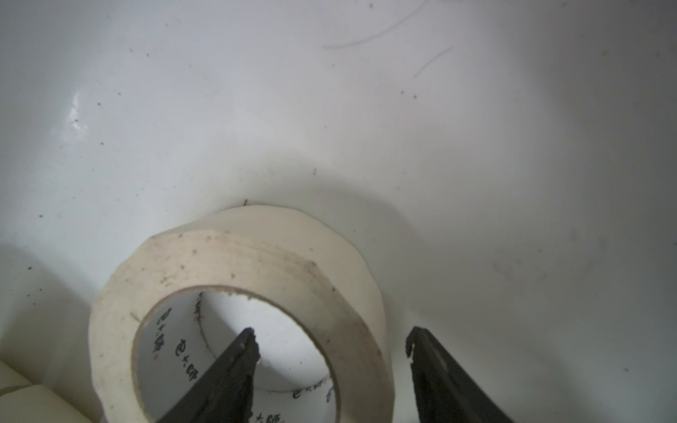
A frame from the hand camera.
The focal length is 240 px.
Q1. What's the offset between my fingertips and the art tape roll at pixel (203, 287), per axis of my own frame in inches? Leave out the unit. Use signs: + is right and up and forward.
A1. [-1.7, 1.3, -0.2]

